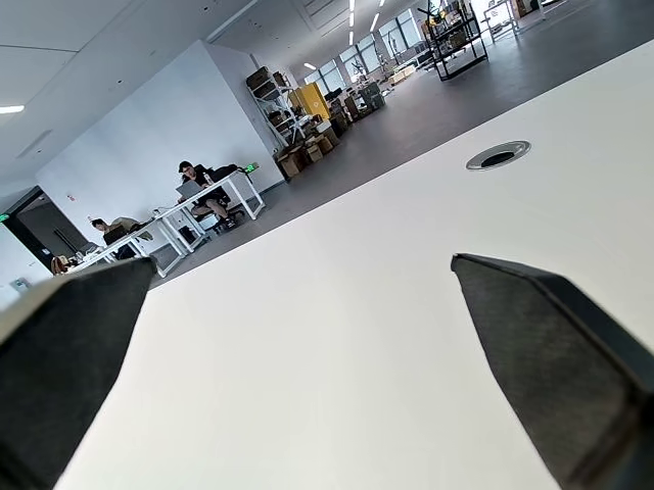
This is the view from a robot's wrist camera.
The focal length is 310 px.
Is distance camera to pixel x=60, y=470 smaller than 0.1 m? Write 1 for yes and 0 for no.
1
depth from camera for pixel x=263, y=360
Use meters.
0.259 m
dist pixel x=378, y=313 to pixel x=476, y=158, in meters?
0.265 m
Which is closest to the camera between pixel x=391, y=256 and pixel x=476, y=158?
Pixel x=391, y=256
Which is at a greater distance from the camera, pixel x=78, y=417 or pixel x=378, y=313?
Pixel x=378, y=313
Work out how far pixel x=73, y=444 is from the camera's viewpoint. Use meters.
0.060 m
